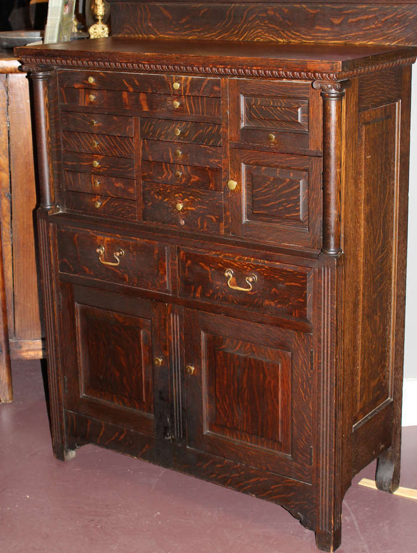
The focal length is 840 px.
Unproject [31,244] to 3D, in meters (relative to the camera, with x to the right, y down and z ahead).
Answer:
(-0.76, -0.14, 3.62)

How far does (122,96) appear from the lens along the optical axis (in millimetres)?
2607

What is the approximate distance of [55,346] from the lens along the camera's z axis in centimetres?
301

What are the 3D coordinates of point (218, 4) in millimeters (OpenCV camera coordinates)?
(34, -898, 2784)

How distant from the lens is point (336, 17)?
2555mm

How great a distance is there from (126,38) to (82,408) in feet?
4.38

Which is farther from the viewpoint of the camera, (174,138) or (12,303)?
(12,303)

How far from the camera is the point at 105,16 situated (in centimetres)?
346

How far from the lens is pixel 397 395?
9.14 ft

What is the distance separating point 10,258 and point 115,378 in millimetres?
985

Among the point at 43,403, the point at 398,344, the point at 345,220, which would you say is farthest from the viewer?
the point at 43,403

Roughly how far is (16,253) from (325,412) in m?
1.73

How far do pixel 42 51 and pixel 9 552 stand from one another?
1556 mm

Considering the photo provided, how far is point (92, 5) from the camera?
3.28 metres

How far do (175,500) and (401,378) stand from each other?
2.81ft

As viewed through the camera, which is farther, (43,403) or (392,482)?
(43,403)

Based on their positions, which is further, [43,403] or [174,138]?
[43,403]

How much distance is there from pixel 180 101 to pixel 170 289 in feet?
1.92

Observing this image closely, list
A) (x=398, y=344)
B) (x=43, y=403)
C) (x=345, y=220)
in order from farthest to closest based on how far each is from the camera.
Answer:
(x=43, y=403) > (x=398, y=344) > (x=345, y=220)

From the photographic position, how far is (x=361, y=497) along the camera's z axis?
284 centimetres

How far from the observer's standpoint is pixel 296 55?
7.43ft

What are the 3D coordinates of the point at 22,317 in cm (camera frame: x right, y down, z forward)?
(-82, 18, 372)

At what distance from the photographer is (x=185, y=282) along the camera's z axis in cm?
263
